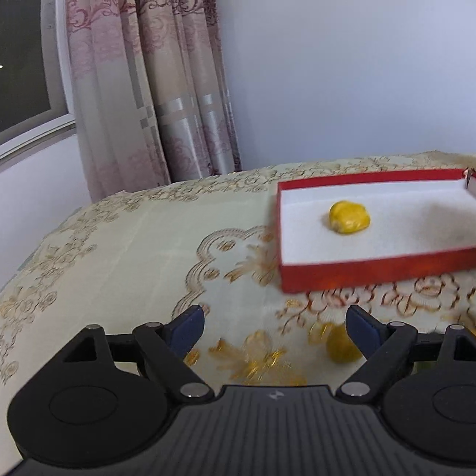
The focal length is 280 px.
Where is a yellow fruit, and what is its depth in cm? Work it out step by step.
Location: (348, 217)
Opposite edges: (328, 217), (369, 217)
Size in pixels = 369 - 328 = 41 px
Real size ~ 4.7 cm
Depth = focal length * real size / size in pixels = 280 * 4.7 / 41 = 32.1 cm
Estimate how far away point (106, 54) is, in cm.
50.0
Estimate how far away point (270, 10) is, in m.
0.82
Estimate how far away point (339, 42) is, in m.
0.81
